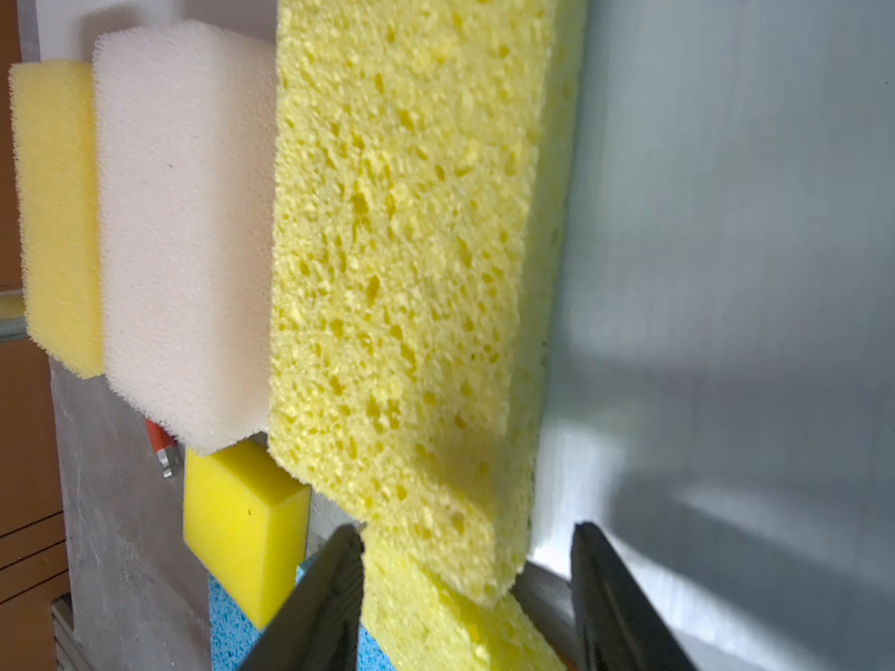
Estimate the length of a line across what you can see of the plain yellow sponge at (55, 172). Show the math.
Real size ≈ 11.1 cm
Endpoints: (50, 61), (65, 366)
Size in the image = √((65 − 50)² + (366 − 61)²) = 305 px
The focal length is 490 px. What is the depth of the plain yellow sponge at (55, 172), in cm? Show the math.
Distance from the camera = focal length × real size / size in the image = 490 × 11.1 / 305 = 17.8 cm
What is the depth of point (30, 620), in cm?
57.8
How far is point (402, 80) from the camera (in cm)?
9.8
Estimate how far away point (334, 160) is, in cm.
11.3
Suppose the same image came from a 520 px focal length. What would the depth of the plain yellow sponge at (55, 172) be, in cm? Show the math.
Distance from the camera = focal length × real size / size in the image = 520 × 11.1 / 305 = 18.9 cm
